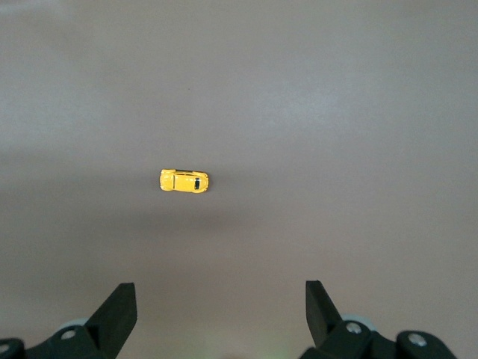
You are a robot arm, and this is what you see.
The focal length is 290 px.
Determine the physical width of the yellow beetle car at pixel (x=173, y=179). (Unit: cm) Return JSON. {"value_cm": 4.3}
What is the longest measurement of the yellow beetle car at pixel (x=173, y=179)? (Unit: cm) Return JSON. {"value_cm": 10.4}
